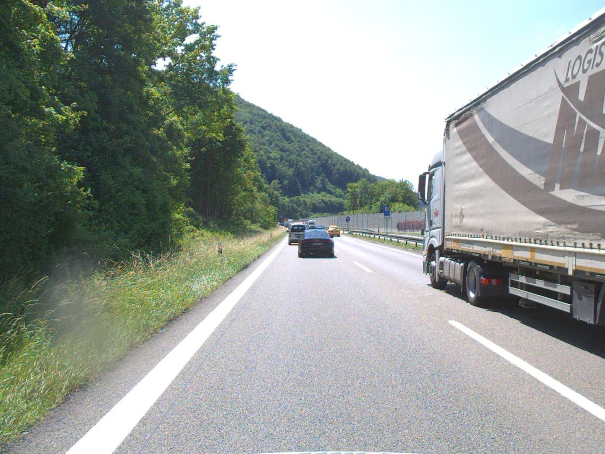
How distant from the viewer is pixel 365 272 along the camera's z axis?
2141 centimetres

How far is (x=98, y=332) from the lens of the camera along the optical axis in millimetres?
7199

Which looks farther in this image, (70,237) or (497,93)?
(70,237)

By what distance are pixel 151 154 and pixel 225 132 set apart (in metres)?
51.1

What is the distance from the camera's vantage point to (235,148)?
245ft

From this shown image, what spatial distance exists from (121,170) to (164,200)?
405 cm

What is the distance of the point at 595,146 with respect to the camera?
750 centimetres

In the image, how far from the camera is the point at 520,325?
998 centimetres

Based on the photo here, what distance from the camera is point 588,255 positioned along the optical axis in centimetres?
766

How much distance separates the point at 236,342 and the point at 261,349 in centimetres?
55

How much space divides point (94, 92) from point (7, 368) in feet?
66.9

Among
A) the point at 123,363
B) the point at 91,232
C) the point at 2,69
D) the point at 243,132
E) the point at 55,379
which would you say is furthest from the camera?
the point at 243,132

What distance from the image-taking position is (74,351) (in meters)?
6.17

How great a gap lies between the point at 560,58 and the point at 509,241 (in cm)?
308

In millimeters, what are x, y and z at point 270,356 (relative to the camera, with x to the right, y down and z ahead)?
(-381, 1478, 7403)

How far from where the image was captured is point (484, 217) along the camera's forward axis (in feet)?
38.7

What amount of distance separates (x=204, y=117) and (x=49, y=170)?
189ft

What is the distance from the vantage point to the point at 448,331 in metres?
9.20

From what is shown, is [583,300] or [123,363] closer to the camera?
[123,363]

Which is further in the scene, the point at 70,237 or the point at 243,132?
the point at 243,132

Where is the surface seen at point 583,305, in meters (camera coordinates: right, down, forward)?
(3.71, 0.99, 8.11)

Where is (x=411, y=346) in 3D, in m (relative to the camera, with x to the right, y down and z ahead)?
(1.42, 1.48, 8.05)

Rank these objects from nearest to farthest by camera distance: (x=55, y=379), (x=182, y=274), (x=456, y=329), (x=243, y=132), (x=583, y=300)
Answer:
(x=55, y=379) < (x=583, y=300) < (x=456, y=329) < (x=182, y=274) < (x=243, y=132)
